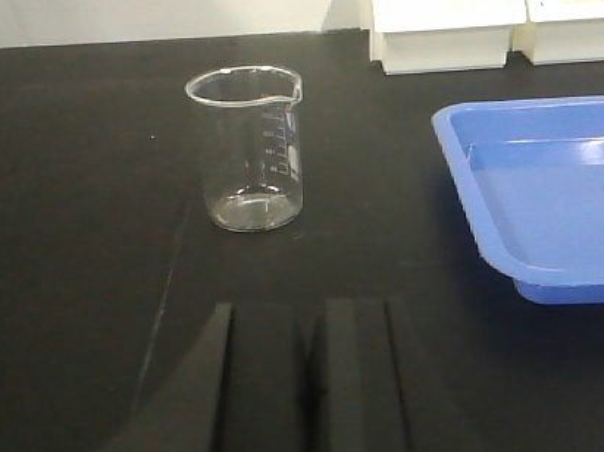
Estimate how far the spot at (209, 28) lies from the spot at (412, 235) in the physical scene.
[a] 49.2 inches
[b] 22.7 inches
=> b
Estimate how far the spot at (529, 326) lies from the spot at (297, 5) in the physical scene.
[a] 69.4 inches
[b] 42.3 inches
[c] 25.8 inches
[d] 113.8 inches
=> c
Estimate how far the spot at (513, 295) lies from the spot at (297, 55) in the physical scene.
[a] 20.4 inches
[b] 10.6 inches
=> a
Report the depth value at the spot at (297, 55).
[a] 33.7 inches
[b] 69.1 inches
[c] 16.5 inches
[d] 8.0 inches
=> a
